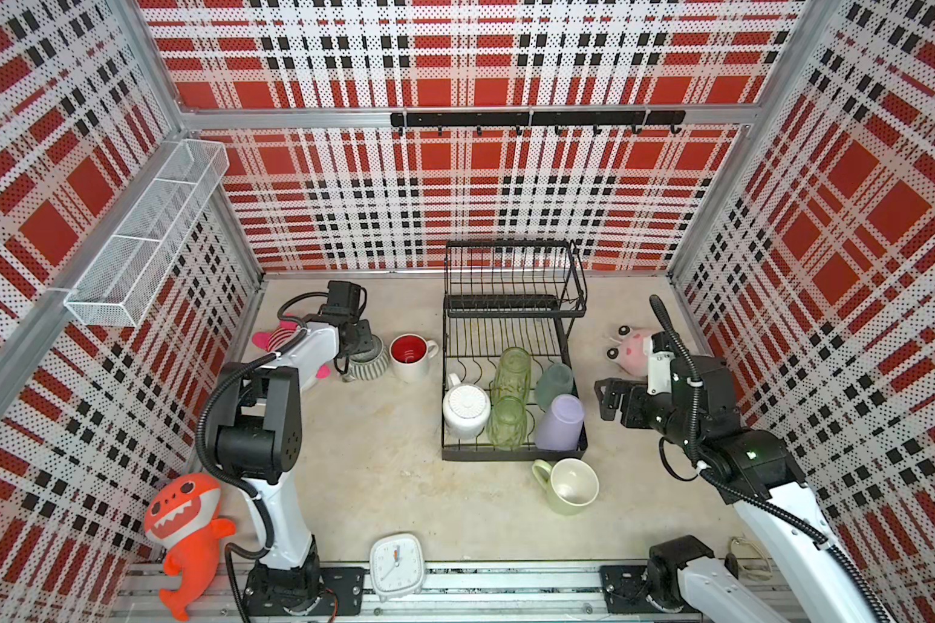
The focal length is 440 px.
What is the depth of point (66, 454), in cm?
65.7
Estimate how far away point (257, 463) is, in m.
0.519
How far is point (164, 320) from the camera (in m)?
0.887
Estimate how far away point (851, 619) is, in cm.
39.8
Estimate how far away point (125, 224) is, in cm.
72.5
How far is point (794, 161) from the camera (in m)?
0.849
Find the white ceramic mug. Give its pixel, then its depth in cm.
(467, 407), 85.3 cm
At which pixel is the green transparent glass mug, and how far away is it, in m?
(506, 423), 0.848 m
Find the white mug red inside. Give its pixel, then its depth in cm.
(410, 354), 103.4 cm
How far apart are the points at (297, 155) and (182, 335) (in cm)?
46.9
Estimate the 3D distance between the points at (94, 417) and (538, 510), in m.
0.774
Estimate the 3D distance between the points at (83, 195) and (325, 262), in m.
0.626
